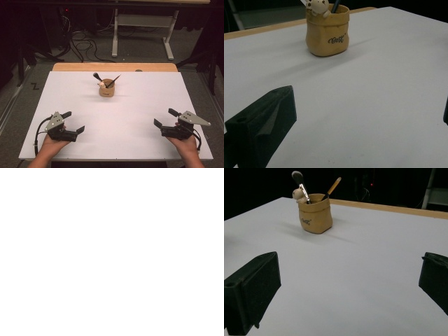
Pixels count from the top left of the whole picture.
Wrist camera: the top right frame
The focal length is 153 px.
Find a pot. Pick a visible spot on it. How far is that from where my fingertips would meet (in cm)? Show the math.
Where the fingertips would meet: at (367, 94), depth: about 11.4 cm
Pot: at (327, 31), depth: about 26.0 cm
Forward = object depth - fingertip depth = 26.0 - 11.4 = 14.6 cm
Right of the fingertips: about -5.6 cm
Down from the fingertips: about -9.8 cm
Straight-line distance = sqrt(forward^2 + right^2 + down^2) = sqrt(14.6^2 + (-5.6)^2 + (-9.8)^2) = 18.5 cm
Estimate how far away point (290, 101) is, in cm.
7.7
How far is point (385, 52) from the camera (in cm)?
32.6
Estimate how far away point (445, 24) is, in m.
0.512
